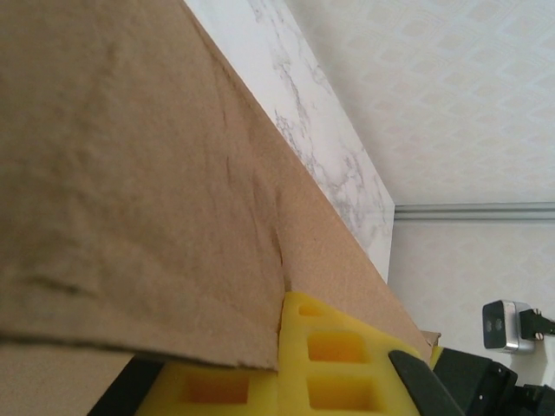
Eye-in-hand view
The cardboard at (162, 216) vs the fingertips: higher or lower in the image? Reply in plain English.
The cardboard at (162, 216) is higher in the image.
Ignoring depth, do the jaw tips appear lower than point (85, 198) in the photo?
Yes.
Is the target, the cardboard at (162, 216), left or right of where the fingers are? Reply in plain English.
In this image, the cardboard at (162, 216) sits on the gripper's left.
